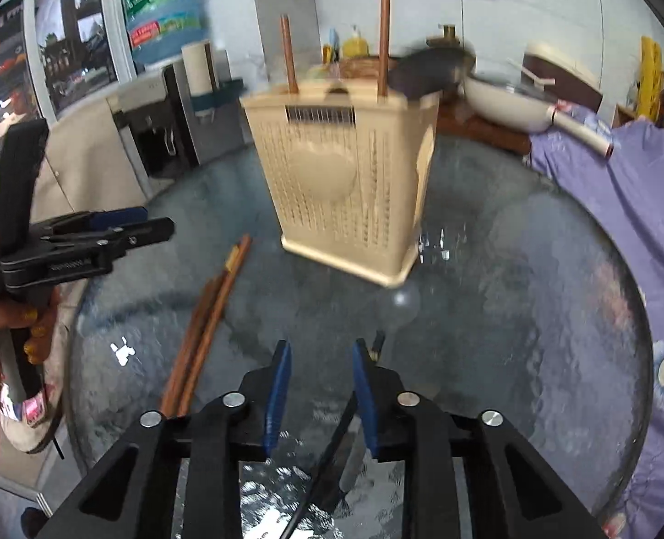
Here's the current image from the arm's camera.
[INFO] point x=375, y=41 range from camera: 840 millimetres
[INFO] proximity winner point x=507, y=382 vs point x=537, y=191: Point x=507, y=382
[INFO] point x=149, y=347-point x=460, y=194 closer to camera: Point x=149, y=347
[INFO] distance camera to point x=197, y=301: 252 millimetres
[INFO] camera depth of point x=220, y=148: 879 millimetres
